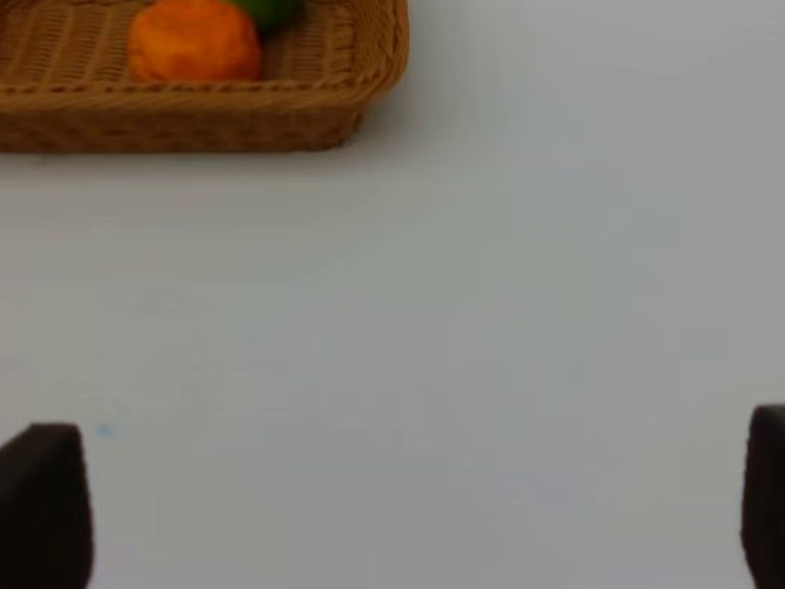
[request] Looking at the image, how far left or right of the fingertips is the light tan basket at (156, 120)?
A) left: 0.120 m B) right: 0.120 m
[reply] A
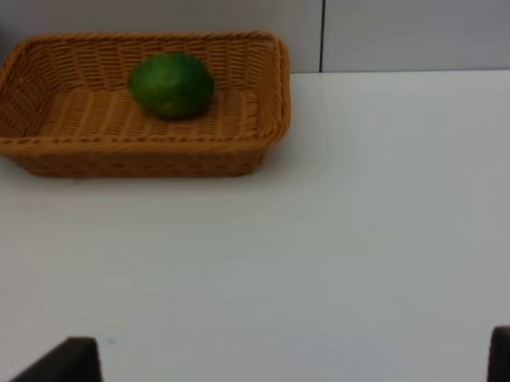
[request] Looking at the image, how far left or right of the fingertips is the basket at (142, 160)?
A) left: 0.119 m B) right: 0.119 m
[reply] A
